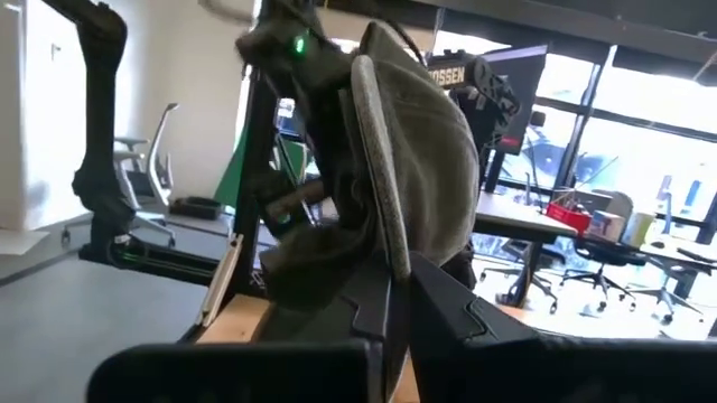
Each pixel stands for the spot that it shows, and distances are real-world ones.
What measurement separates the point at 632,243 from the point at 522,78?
1857 mm

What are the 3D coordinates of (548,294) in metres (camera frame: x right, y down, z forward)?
(1.621, 0.824, 3.200)

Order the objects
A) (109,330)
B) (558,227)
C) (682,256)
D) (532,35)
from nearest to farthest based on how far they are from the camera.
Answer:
(558,227), (109,330), (682,256), (532,35)

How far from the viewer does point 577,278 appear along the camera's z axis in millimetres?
3534

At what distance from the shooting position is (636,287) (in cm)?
344.9

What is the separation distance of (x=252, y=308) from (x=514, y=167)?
3.501 m

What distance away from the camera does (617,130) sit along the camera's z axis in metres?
3.498

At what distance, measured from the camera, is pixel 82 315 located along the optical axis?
1.818 meters

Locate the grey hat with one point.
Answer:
(415, 157)

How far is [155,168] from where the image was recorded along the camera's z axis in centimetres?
316.7

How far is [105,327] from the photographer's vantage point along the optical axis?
1.760 meters

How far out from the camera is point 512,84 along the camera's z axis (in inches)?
42.32

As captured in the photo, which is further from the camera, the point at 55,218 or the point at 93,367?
the point at 55,218

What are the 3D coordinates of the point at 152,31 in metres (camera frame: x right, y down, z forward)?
(-1.916, -1.534, 3.233)

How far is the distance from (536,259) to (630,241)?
2.071 feet

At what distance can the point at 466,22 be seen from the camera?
3.349m

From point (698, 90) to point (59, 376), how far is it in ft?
16.522

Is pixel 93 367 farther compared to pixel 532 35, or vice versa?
pixel 532 35
